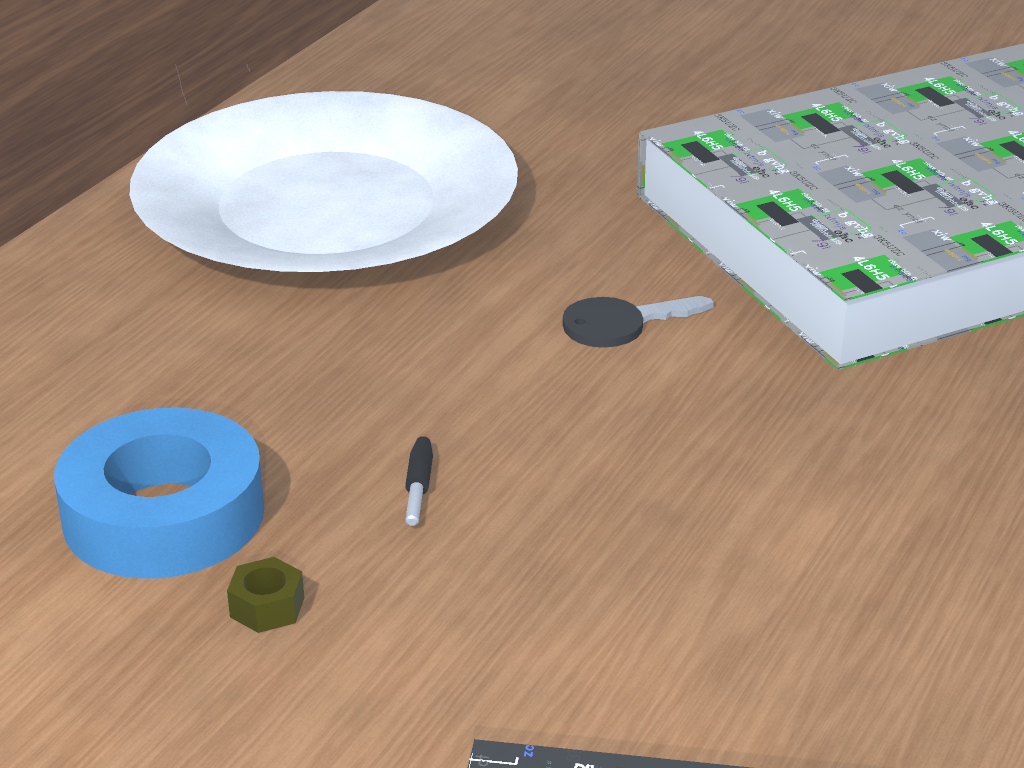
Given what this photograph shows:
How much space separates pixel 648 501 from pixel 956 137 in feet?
0.761

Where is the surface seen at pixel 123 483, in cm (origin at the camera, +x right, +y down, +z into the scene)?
(-12.0, 3.1, 60.7)

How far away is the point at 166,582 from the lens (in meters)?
0.575

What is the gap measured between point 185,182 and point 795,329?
244 mm

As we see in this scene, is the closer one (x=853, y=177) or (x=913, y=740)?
(x=913, y=740)

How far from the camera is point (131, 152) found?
3.582 feet

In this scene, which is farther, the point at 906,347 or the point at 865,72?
the point at 865,72

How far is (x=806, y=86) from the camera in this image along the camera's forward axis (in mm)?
854

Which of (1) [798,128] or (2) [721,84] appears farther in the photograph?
(2) [721,84]

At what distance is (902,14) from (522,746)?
0.528 m

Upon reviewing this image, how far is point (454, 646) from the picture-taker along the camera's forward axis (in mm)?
551

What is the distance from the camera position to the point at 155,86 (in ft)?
3.593

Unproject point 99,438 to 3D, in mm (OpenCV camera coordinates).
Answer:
(-127, 17, 603)

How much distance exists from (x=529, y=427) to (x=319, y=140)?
0.212 metres

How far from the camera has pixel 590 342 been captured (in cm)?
68.0

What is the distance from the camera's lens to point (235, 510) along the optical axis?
57.9 centimetres

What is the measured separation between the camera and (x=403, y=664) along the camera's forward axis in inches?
21.46

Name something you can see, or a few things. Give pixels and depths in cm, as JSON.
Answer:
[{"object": "key", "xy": [622, 318], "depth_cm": 68.9}]
